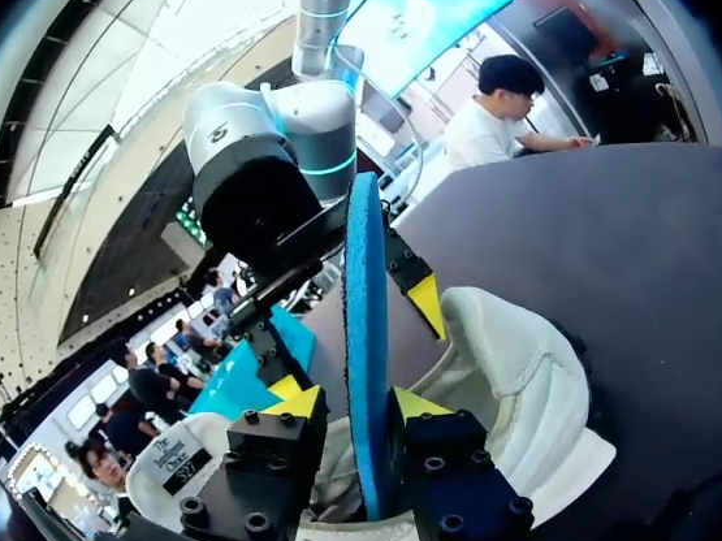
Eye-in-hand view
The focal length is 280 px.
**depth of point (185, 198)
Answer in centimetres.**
558.5

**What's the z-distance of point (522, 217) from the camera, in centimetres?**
32.8

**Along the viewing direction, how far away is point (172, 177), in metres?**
4.841

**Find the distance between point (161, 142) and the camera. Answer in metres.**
4.020

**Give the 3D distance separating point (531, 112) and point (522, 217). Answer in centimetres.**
167.9

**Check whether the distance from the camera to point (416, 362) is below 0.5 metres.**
yes

